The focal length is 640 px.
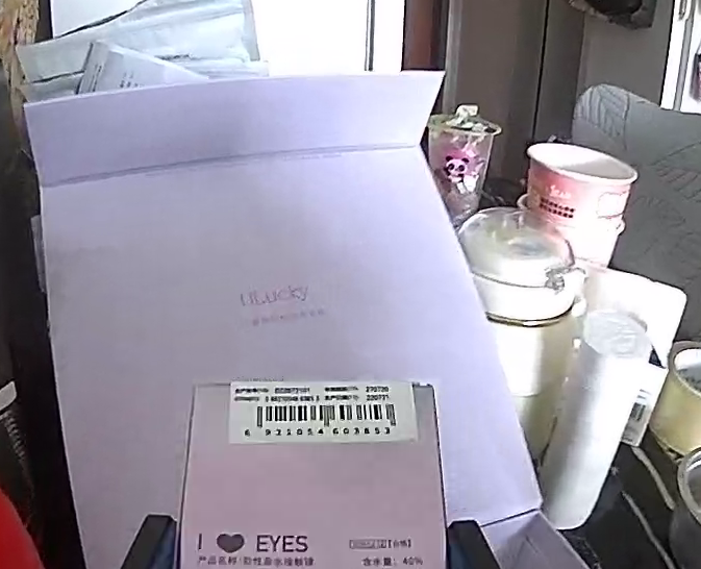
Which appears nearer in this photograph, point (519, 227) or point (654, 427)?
point (519, 227)

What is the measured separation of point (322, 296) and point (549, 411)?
15.9 cm

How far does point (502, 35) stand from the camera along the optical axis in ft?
10.093

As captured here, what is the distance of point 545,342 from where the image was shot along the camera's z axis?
1.161 feet

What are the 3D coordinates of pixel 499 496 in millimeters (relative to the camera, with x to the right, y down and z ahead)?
(75, 103, 299)

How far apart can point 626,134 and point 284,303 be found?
0.649 meters

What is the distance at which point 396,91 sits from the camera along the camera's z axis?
34.7 centimetres

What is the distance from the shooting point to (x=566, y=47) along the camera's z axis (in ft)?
8.727

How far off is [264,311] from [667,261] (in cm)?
56.2

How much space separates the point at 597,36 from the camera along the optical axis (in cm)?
216.3

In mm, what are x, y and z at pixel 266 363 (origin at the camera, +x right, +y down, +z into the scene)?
(-40, 37, 298)

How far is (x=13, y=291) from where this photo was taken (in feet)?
0.789

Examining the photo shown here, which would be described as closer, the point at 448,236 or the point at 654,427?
the point at 448,236

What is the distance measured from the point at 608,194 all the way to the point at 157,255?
0.320 m

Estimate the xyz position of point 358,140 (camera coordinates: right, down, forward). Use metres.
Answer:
(0.005, -0.085, 0.368)

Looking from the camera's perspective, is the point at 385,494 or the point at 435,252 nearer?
the point at 385,494

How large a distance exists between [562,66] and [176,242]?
2796 millimetres

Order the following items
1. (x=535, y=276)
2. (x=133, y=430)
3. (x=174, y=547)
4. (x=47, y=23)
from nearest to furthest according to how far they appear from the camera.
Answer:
1. (x=174, y=547)
2. (x=133, y=430)
3. (x=535, y=276)
4. (x=47, y=23)

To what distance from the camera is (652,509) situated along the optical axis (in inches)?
15.03

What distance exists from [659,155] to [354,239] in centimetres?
57.0

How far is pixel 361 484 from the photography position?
0.114 metres

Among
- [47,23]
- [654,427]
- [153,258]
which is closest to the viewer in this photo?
[153,258]

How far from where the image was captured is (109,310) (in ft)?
0.951
